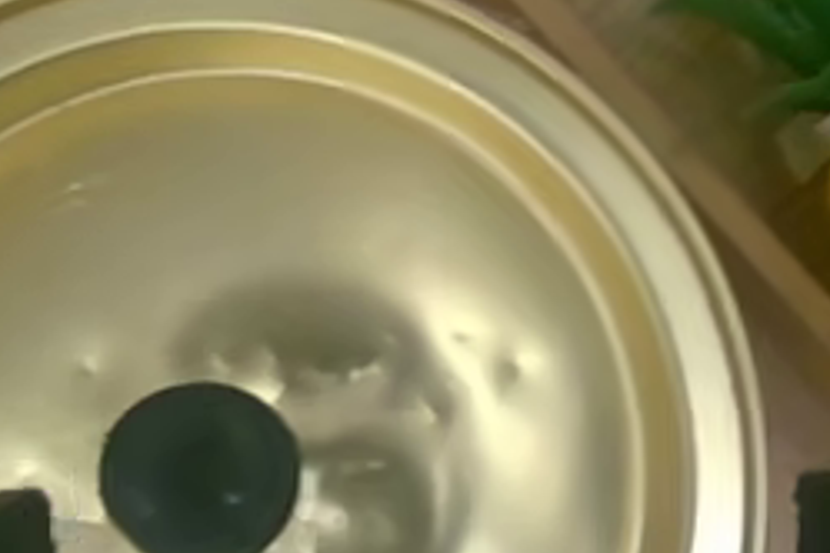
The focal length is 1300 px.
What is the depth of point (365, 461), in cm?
20.0
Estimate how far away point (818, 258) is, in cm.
28.7
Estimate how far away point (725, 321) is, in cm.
21.3
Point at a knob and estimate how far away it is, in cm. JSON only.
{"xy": [198, 474], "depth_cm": 17.2}
